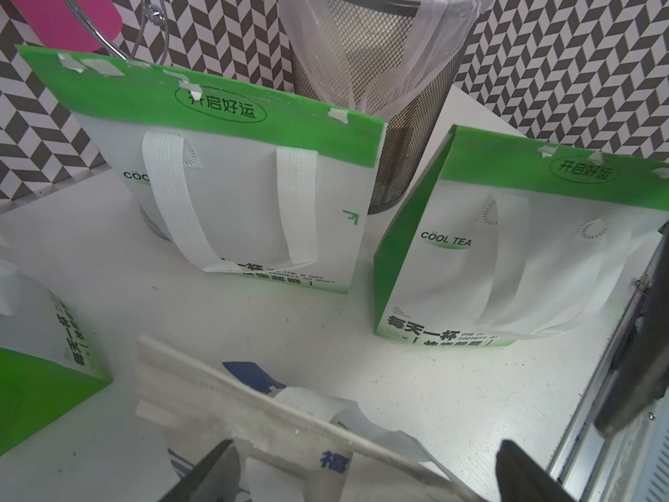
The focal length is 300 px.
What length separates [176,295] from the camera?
0.405 m

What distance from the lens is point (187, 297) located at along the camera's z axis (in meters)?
0.404

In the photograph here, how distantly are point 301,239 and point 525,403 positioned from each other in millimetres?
352

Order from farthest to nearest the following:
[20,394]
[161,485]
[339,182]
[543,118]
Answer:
1. [543,118]
2. [161,485]
3. [20,394]
4. [339,182]

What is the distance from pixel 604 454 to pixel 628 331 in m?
0.191

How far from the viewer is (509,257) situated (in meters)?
0.236

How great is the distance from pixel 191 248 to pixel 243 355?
171 millimetres

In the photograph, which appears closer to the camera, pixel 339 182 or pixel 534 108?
pixel 339 182

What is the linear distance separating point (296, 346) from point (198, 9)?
48.5cm

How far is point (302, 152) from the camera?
20.5 centimetres

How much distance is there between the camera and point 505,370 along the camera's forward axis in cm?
38.6

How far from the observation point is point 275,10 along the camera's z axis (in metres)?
0.566

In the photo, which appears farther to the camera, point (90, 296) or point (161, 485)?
point (90, 296)

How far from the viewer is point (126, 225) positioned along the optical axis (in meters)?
0.456

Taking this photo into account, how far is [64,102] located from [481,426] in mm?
462

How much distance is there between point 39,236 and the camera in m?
0.435

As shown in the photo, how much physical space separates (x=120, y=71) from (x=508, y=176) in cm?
23.7

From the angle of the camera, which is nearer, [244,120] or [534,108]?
[244,120]

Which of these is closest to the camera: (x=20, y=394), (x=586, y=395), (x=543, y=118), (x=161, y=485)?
(x=20, y=394)

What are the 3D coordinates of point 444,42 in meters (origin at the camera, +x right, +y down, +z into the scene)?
(0.103, -0.181, 0.291)

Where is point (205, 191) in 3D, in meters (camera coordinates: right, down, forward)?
(-0.099, -0.041, 0.245)

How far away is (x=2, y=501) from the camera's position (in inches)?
11.26

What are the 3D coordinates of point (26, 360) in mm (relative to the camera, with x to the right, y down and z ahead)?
(-247, 83, 254)
